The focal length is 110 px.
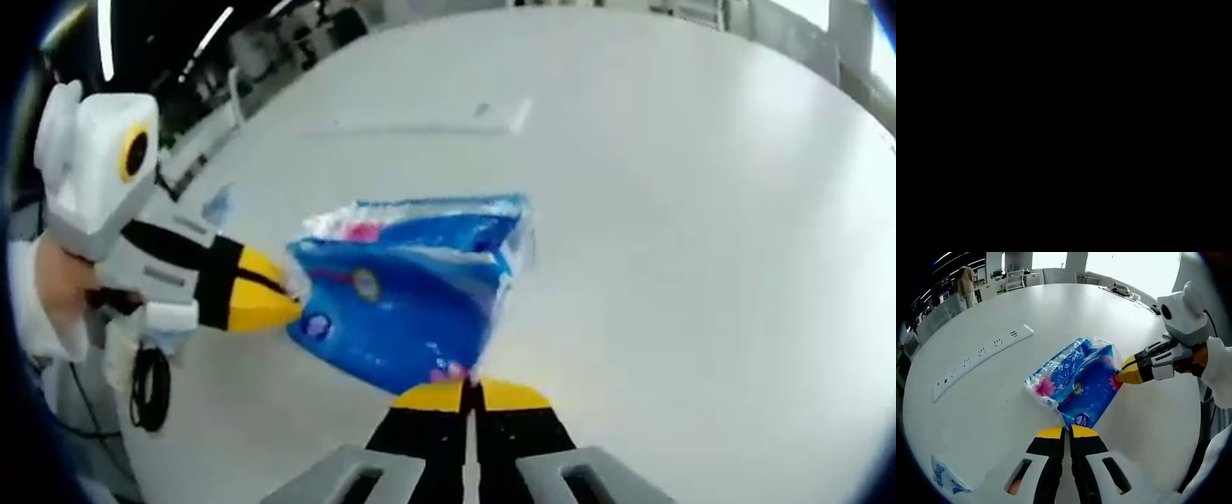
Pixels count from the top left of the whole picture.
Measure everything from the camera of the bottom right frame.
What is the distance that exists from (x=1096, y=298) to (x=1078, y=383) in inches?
21.74

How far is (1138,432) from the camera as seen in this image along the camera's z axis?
0.420 feet

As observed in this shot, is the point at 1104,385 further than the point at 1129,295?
No

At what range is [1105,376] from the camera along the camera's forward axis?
163mm

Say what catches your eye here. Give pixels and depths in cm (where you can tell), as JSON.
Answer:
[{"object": "round white table", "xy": [1053, 315], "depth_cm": 28.2}, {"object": "blue plastic-wrapped tissue pack", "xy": [1076, 383], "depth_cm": 14.7}, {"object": "small blue-and-white tissue packet", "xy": [945, 478]}, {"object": "person", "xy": [964, 286]}, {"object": "long white power strip", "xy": [982, 360], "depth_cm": 16.7}]

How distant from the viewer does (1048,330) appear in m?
0.235

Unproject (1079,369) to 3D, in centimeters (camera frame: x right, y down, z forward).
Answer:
(1.7, -1.0, 15.2)

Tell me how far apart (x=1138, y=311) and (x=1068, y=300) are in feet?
1.641

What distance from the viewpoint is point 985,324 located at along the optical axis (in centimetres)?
24.0

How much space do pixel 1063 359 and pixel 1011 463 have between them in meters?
0.164

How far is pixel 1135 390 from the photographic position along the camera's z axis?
0.171m

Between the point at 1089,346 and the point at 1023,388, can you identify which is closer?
the point at 1023,388

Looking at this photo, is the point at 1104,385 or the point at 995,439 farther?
the point at 1104,385

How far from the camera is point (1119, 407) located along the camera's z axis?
0.150 meters

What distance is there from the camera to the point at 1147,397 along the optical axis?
0.541ft

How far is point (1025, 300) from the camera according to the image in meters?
0.356

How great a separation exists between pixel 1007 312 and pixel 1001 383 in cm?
27.2

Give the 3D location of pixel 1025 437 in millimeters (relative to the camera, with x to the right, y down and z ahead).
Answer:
(-50, 73, 113)
